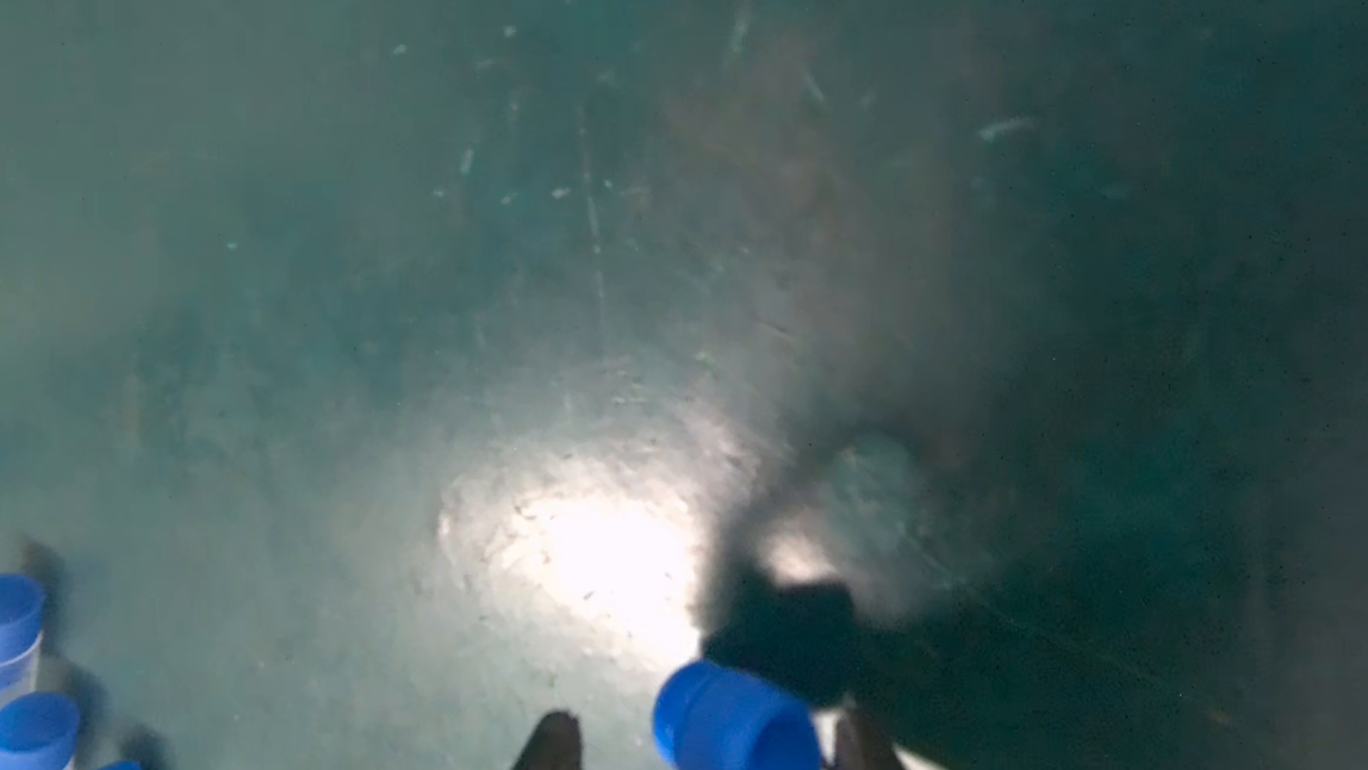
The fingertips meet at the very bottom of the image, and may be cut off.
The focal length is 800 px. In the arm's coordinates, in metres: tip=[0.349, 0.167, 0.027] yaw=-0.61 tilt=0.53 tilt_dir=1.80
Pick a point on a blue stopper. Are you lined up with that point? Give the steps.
Blue stopper: pixel (740, 747)
Going straight down, the gripper lands at: (694, 763)
Error right in the picture ≈ 0.007 m
Error up in the picture ≈ 0.006 m
Picture right, in the arm's axes = (cos(yaw), sin(yaw)) = (cos(-0.61), sin(-0.61)) = (0.820, -0.573)
Picture up, in the arm's axes = (-sin(yaw), cos(yaw)) = (0.573, 0.820)
Move = error right × picture right + error up × picture up = 0.007 × (0.820, -0.573) + 0.006 × (0.573, 0.820) = (0.009, 0.001) m
New position = tip + move = (0.349, 0.167) + (0.009, 0.001) = (0.358, 0.168) m
Distance to move = √(0.009² + 0.001²) = 0.009 m
Lined up (within 0.02 m)? 0.009 < 0.02, so yes
